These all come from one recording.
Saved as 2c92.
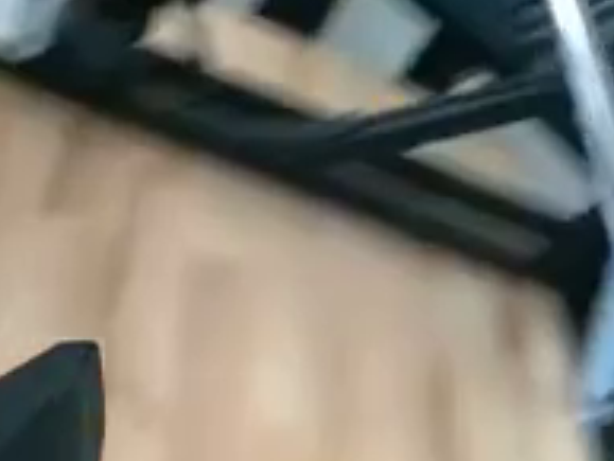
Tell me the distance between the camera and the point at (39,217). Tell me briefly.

Its depth is about 55.8 centimetres.

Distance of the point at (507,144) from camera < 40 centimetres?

no

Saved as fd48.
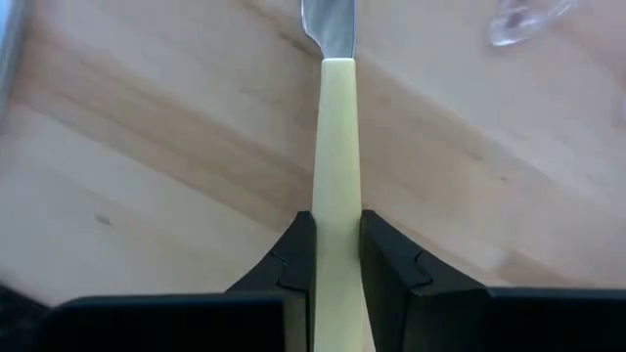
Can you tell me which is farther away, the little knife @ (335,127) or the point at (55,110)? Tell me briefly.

the point at (55,110)

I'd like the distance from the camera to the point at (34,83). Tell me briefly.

It's about 11.1 centimetres away.

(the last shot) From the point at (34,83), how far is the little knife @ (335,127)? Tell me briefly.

Approximately 10.8 centimetres.

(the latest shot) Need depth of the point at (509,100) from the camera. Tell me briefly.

I'd estimate 11.5 centimetres.

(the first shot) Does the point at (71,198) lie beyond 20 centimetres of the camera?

yes

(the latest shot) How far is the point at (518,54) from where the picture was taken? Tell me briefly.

The depth is 11.2 centimetres.

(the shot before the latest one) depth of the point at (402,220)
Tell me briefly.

The point at (402,220) sits about 70.0 centimetres away.

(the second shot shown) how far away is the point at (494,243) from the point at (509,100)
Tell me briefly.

It's about 5.6 centimetres.

